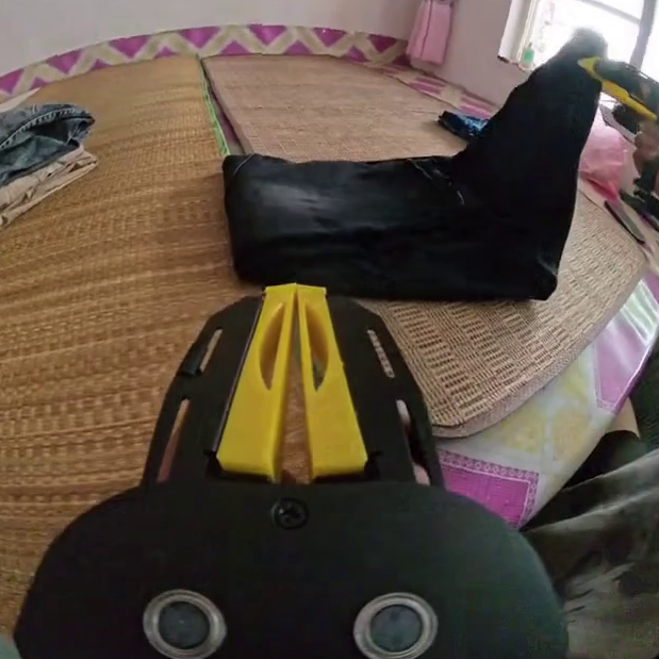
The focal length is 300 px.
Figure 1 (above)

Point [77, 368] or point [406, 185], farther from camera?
point [406, 185]

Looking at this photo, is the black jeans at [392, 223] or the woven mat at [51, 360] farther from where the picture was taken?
the black jeans

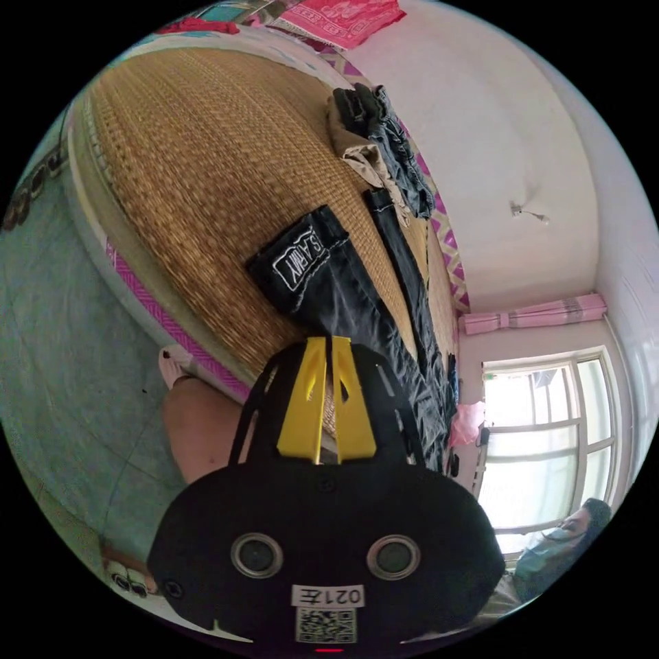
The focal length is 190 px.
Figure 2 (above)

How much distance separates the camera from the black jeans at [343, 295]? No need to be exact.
282mm

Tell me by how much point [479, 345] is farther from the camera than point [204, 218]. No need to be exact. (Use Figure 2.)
2178mm

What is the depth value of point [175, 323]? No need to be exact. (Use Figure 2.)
148mm

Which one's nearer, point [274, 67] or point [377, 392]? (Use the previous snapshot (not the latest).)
point [377, 392]

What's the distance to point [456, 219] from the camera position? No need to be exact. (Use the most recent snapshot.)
1786mm

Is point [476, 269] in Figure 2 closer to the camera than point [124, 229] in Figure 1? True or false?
false

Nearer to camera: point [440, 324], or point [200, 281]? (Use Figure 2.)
point [200, 281]

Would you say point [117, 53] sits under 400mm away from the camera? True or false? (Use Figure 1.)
false

